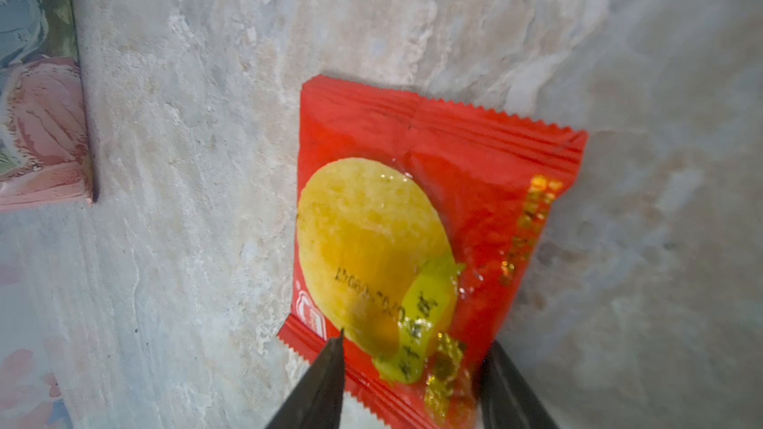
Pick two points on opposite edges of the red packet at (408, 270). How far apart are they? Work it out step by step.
True span ~ 10.0 cm
Edges: (376, 414), (447, 102)
Apparent span = sqrt((447 - 376)**2 + (414 - 102)**2) = 320 px
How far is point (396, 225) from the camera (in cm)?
8.6
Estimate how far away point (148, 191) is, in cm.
18.7
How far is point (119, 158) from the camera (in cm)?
19.8
